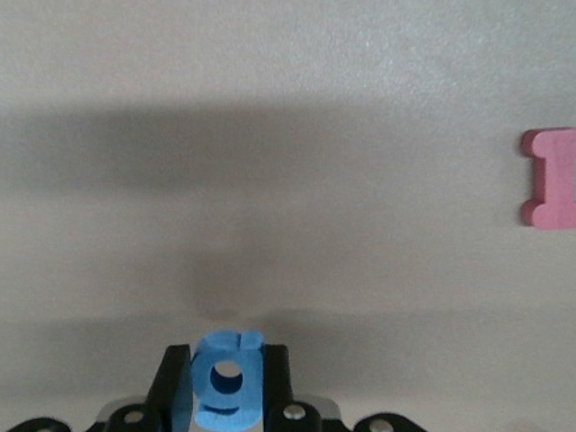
What's the range from the camera to point (306, 327)? In cm, please. Answer: Approximately 17.7 cm
Camera-to-point (33, 189) range? In cm, please. Answer: Approximately 16.6 cm
Measure point (158, 67) to point (33, 189), straight line. In cm, please. Answer: Approximately 5.9 cm
Check whether the distance from the camera to point (158, 67) is below 7 cm. Answer yes or no. Answer: No
Depth-wise, how much farther is point (493, 168) than point (312, 420)? In cm, please. Answer: Approximately 4.6 cm
Point (408, 324): more than 11 cm from the lens or not? Answer yes or no. Answer: Yes
Find the depth of point (72, 208). In cm, please. Answer: Approximately 16.7 cm
I want to know how far point (408, 324) is from point (306, 327). In cm, please. Answer: Approximately 3.5 cm
